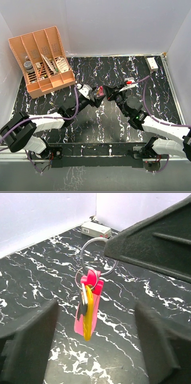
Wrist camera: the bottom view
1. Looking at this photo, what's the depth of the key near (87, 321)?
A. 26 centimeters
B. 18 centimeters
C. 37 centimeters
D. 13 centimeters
D. 13 centimeters
